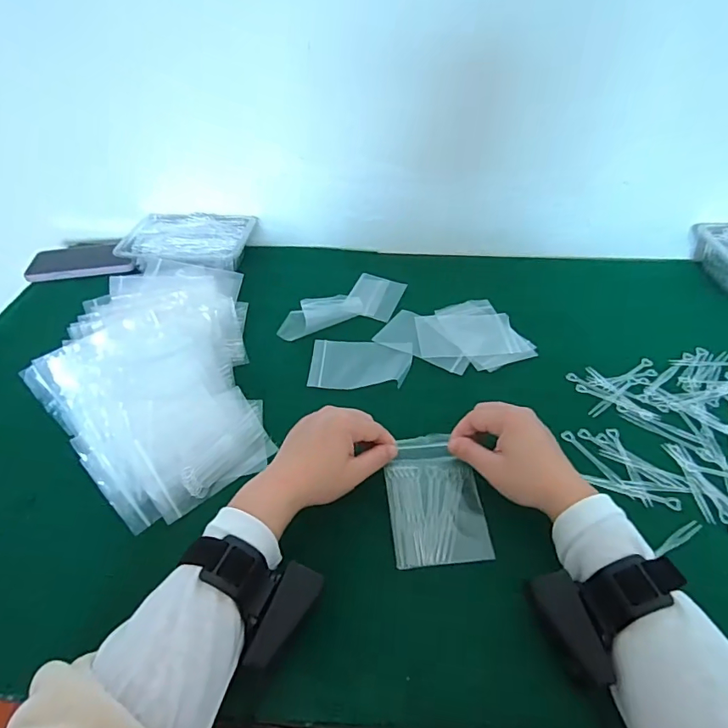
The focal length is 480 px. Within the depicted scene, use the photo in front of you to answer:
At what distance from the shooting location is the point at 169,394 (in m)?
0.455

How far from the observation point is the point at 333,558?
0.398m

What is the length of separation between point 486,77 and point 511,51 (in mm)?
55

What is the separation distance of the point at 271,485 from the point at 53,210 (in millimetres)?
908

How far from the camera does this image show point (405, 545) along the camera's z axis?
0.400 meters

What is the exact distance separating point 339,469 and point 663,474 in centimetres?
30.7

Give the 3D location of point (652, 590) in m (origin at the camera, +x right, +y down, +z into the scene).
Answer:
(0.190, 0.148, 0.313)

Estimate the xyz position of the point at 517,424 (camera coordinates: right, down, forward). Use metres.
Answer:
(0.129, 0.051, 0.402)

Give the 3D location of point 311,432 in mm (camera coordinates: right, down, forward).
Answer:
(-44, 57, 400)

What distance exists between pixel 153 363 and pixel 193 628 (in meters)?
0.258

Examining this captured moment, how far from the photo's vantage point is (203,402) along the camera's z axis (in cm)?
46.3

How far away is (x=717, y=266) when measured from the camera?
64.5 cm

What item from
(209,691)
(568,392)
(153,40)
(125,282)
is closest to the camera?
(209,691)

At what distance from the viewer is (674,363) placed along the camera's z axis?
55.7 centimetres

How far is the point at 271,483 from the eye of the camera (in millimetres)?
378

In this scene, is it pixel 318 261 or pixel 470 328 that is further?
pixel 318 261

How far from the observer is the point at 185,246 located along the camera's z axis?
26.21 inches

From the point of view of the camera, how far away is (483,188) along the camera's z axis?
3.002 feet

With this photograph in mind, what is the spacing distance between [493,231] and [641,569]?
0.737 metres

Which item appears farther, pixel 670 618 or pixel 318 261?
pixel 318 261

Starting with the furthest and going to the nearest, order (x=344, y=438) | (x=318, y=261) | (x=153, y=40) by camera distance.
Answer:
(x=153, y=40) → (x=318, y=261) → (x=344, y=438)

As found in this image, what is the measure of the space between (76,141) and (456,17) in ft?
2.467
